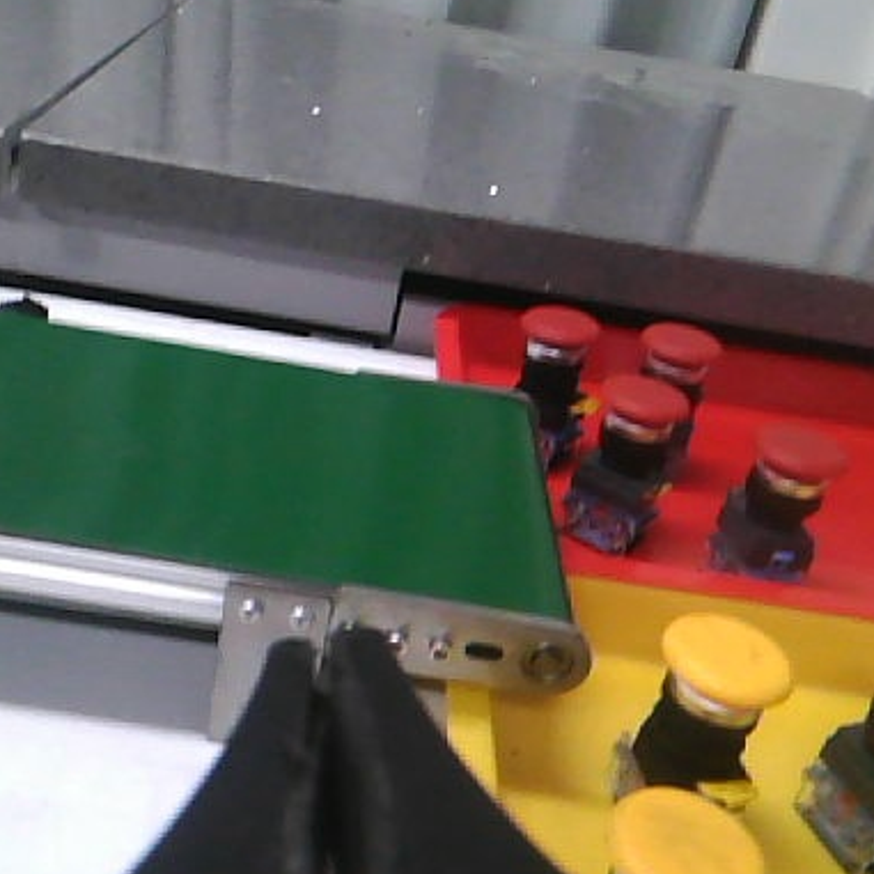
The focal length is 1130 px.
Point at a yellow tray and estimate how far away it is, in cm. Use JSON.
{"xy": [540, 751], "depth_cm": 39.4}
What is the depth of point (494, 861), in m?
0.073
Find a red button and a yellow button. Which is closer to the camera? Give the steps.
Red button: pixel (560, 326), depth ≈ 53.4 cm
Yellow button: pixel (719, 652), depth ≈ 33.6 cm
Comparison: 33.6 < 53.4
Closer to the camera: yellow button
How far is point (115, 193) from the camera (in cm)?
62.4
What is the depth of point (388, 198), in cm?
61.4
